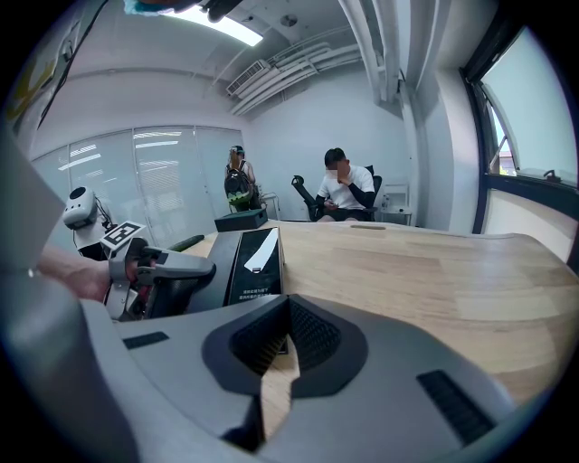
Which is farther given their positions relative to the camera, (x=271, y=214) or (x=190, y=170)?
(x=271, y=214)

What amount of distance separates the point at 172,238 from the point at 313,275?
2.744 m

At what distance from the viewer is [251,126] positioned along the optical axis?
2.787 meters

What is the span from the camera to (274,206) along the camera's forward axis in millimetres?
2782

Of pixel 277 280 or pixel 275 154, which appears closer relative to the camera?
pixel 277 280

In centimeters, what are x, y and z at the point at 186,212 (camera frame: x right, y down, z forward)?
(-186.7, -28.1, 216.0)

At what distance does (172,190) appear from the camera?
1.911 meters

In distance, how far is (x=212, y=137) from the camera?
228.3cm

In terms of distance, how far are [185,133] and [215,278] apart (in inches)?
121.16

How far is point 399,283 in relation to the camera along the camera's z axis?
0.179m

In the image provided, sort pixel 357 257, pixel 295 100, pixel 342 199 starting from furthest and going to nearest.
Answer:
pixel 295 100, pixel 342 199, pixel 357 257

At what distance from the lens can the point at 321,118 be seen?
1.922 metres

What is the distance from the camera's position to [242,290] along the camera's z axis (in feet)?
0.514

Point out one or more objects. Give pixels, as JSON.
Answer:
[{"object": "person", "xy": [349, 192]}]

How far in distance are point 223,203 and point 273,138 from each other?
5.742 feet

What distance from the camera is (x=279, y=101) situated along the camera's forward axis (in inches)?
86.54

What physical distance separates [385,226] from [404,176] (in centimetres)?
191.7

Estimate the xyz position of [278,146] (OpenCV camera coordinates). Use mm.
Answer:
(-222, -1706, 2582)
